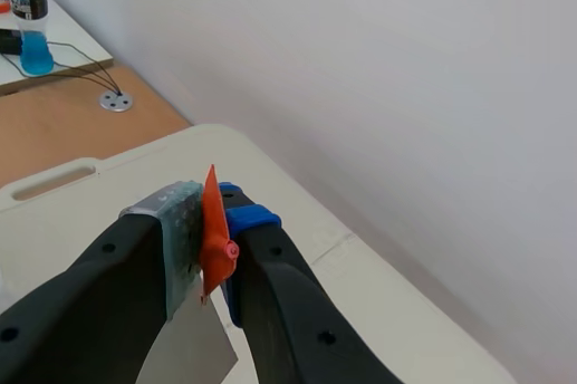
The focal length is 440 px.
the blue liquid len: 0.092 m
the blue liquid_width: 0.058 m
